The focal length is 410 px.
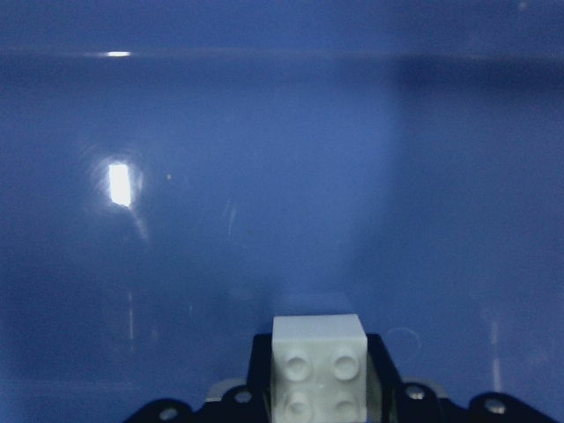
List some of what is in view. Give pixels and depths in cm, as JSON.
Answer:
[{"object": "tray floor", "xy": [282, 193], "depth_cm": 14.9}, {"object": "block", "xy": [319, 367], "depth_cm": 14.0}]

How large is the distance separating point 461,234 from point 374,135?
0.171ft

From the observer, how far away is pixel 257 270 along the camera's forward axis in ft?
0.52

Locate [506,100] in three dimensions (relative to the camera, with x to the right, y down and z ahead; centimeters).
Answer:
(7.6, -3.9, 14.4)

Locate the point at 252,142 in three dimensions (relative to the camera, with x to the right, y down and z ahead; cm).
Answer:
(-1.3, -2.4, 14.4)

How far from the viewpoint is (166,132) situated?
14.1 cm

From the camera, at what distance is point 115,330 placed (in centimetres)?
16.2

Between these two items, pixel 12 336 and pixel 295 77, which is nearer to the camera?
pixel 295 77

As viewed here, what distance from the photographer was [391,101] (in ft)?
0.47

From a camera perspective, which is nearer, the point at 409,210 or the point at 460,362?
the point at 409,210

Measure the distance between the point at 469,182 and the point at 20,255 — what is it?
0.17 m

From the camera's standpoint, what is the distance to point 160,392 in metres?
0.17

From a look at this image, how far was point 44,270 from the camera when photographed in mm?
153

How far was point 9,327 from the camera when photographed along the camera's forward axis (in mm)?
159

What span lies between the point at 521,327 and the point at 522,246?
3.7cm

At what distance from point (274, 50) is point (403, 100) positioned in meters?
0.05

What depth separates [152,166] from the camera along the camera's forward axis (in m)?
0.14

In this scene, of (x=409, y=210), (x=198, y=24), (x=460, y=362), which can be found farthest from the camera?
(x=460, y=362)
